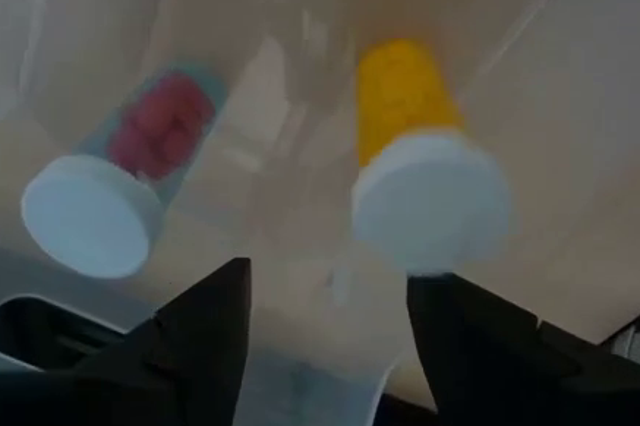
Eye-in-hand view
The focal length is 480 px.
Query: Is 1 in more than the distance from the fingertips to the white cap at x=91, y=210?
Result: nope
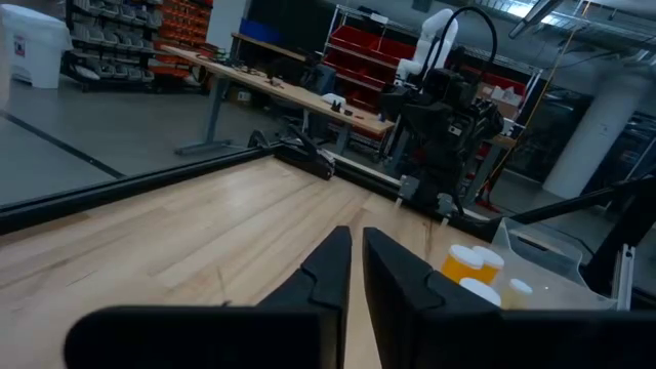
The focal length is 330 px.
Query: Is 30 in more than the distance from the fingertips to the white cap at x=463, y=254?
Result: yep
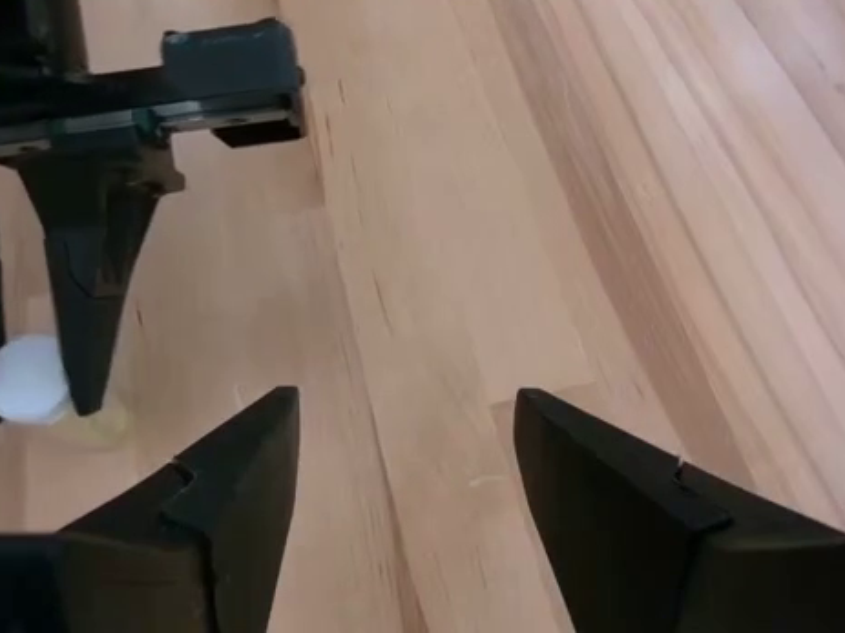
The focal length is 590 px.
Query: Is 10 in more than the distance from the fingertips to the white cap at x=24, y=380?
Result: yep
